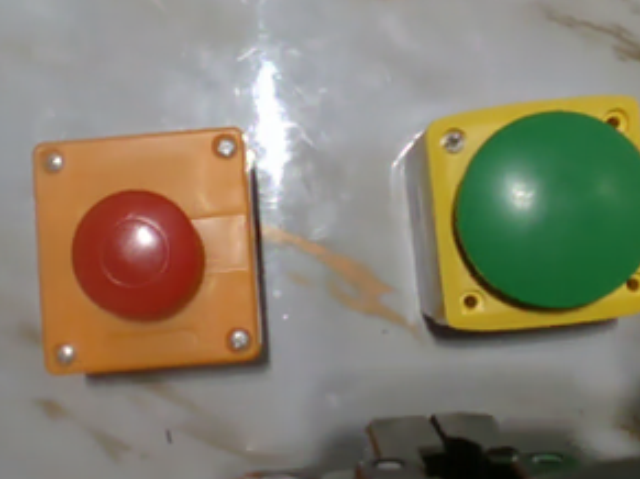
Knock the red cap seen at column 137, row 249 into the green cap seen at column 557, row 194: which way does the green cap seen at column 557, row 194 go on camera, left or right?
Right.
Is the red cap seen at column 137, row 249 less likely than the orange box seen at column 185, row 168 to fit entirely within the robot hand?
No.
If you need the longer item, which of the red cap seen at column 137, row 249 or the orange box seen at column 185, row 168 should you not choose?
The red cap.
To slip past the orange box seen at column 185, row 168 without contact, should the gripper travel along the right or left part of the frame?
Right.
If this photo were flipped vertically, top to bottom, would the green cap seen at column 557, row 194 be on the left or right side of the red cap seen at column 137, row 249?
Right.
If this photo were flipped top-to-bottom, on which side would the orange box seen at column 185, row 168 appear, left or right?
Left.
